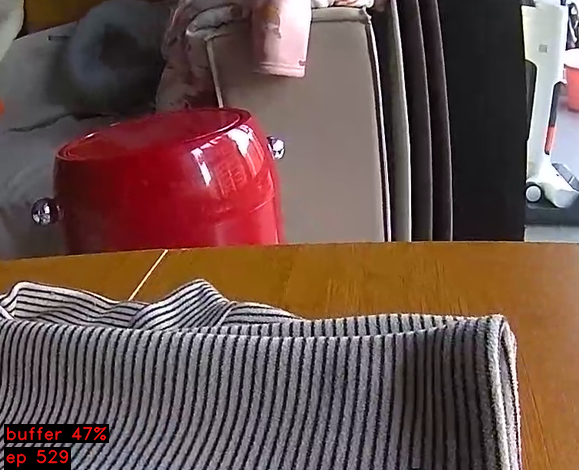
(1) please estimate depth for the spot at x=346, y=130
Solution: Around 85.1 centimeters
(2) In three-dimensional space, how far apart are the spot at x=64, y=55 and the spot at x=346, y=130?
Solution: Around 90.9 centimeters
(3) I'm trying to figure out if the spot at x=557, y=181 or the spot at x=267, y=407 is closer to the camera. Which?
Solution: The spot at x=267, y=407
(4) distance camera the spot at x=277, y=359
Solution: Around 19.0 centimeters
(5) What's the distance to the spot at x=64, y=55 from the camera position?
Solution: Around 138.4 centimeters
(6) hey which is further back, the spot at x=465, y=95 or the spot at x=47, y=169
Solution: The spot at x=465, y=95
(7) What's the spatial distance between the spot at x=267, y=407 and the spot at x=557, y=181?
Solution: Around 178.7 centimeters
